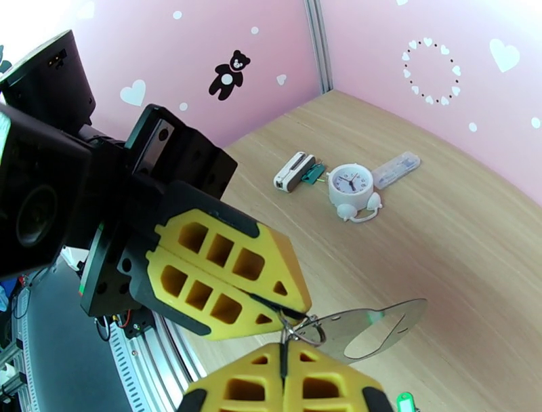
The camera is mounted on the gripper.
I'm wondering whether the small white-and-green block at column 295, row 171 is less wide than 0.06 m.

Yep.

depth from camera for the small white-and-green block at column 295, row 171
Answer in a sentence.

The range from the camera to the small white-and-green block at column 295, row 171 is 57.9 cm.

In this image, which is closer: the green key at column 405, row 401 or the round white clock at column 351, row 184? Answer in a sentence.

For the green key at column 405, row 401 versus the round white clock at column 351, row 184, closer to the camera is the green key.

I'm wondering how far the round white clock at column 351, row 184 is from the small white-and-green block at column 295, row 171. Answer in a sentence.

The distance separating the small white-and-green block at column 295, row 171 and the round white clock at column 351, row 184 is roughly 12.0 cm.

